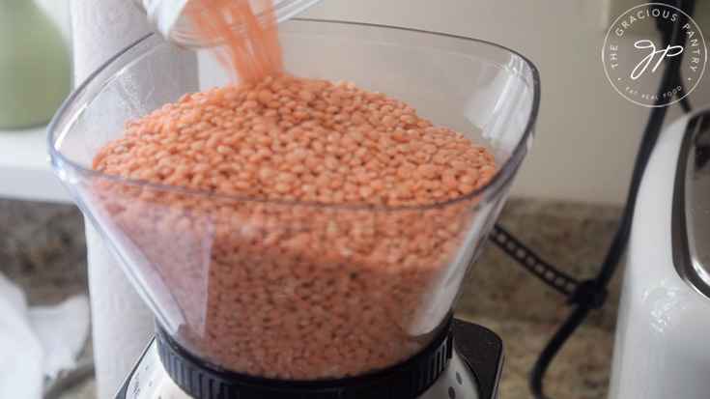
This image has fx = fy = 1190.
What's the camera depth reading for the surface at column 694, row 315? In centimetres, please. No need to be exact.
approximately 42cm
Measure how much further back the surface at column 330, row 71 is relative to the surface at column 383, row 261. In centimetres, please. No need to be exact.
approximately 11cm
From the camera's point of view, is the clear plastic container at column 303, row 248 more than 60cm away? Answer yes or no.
no
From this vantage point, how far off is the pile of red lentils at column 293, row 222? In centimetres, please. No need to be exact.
approximately 36cm
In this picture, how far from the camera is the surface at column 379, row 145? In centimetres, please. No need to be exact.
approximately 40cm
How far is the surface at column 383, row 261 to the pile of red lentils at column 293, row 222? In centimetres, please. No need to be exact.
approximately 3cm
